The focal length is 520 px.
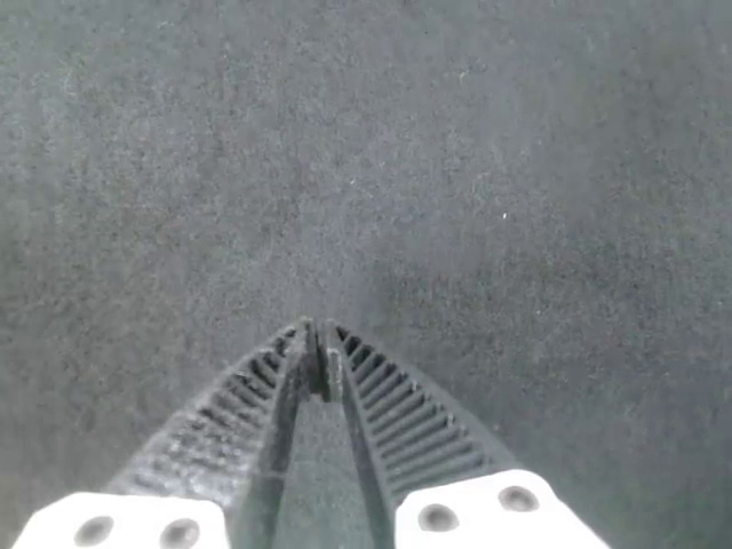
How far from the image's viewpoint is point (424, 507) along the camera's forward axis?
0.244 feet

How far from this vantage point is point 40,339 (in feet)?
0.507

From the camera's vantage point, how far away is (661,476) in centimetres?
14.8

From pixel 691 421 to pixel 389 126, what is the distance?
0.407 feet

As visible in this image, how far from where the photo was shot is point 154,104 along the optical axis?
0.162m

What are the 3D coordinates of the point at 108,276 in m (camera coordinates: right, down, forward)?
(-0.075, 0.003, 0.156)

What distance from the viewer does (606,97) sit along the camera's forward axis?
0.534ft

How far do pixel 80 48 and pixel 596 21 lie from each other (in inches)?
6.45

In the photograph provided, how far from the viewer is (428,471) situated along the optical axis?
3.27 inches

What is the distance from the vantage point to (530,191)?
0.522 ft

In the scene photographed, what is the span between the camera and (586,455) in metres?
0.149

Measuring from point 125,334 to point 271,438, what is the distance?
0.276 ft

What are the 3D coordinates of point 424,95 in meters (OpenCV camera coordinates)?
(0.021, -0.054, 0.163)

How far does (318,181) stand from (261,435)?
8.9 centimetres

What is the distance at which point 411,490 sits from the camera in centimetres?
8.1

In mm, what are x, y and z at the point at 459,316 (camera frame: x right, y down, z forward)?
(30, 15, 154)

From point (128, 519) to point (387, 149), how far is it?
121 mm

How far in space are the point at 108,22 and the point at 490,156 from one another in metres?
0.128
